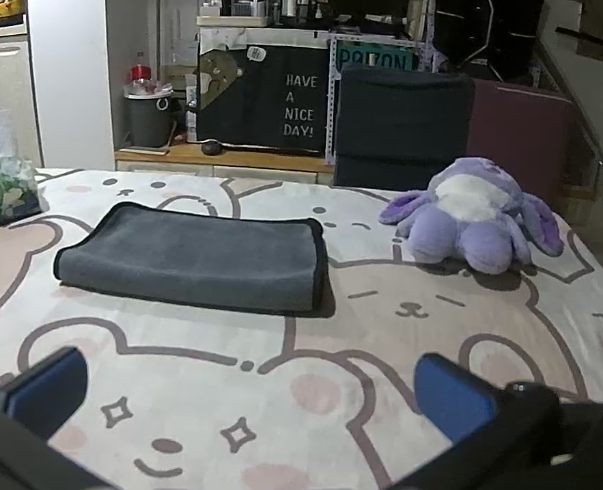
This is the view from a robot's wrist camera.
Camera distance of point (517, 423)?
Answer: 0.076 metres
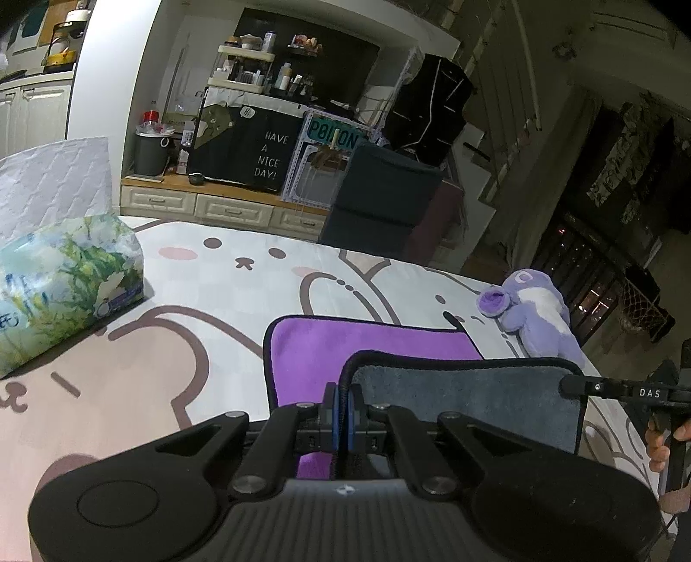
Camera distance of point (328, 177)?
Answer: 1.820 metres
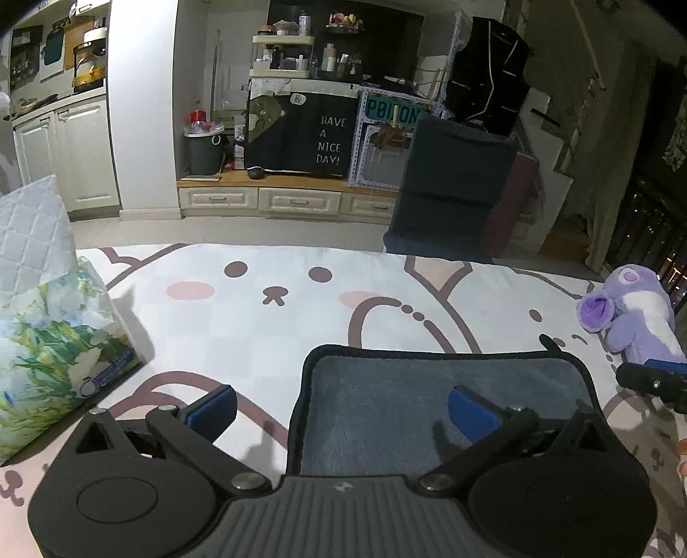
Camera distance of point (427, 455)?
Answer: 0.192 metres
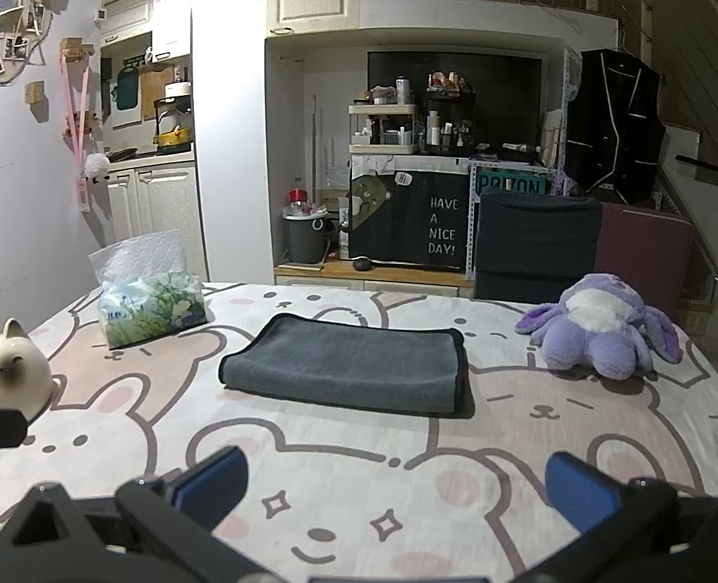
Camera distance of point (165, 171)?
Answer: 2.438 metres
